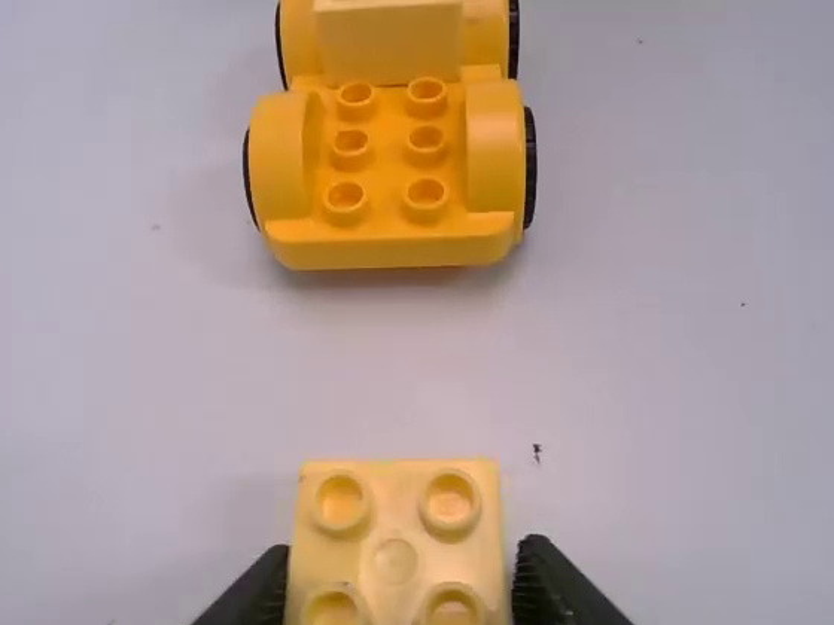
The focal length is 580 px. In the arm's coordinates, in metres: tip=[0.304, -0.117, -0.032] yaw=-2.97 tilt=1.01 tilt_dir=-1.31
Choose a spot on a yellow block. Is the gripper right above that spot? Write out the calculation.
Yellow block: at (398, 621)
Going straight down, the gripper lands at: (408, 573)
Error right in the picture ~ 0.000 m
Error up in the picture ~ -0.009 m
Picture right, in the arm's axes = (cos(yaw), sin(yaw)) = (cos(-2.97), sin(-2.97)) = (-0.985, -0.171)
Picture up, in the arm's axes = (-sin(yaw), cos(yaw)) = (0.171, -0.985)
Move = error right * picture right + error up * picture up = 0.000 * (-0.985, -0.171) + (-0.009) * (0.171, -0.985) = (-0.002, 0.009) m
Goal = tip + move = (0.304, -0.117) + (-0.002, 0.009) = (0.302, -0.108) m
Length of the move = sqrt((-0.002)**2 + 0.009**2) = 0.009 m
Lined up (within 0.02 m)? 0.009 < 0.02, so yes
